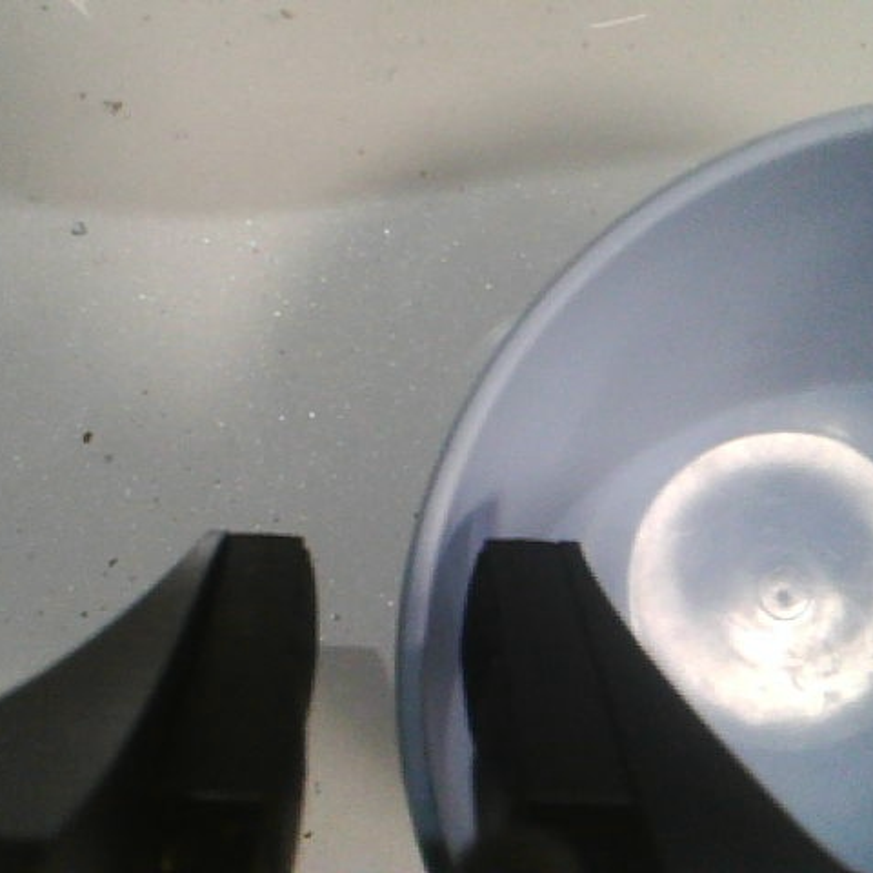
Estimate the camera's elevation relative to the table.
0.161 m.

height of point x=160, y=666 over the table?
0.079 m.

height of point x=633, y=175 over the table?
0.000 m.

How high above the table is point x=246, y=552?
0.051 m.

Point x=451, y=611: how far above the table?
0.052 m.

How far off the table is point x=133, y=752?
0.090 m.

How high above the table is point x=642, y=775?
0.085 m.

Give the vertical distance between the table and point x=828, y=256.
0.032 m.

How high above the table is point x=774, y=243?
0.038 m.

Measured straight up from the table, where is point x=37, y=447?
0.000 m.

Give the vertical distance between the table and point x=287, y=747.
0.082 m.

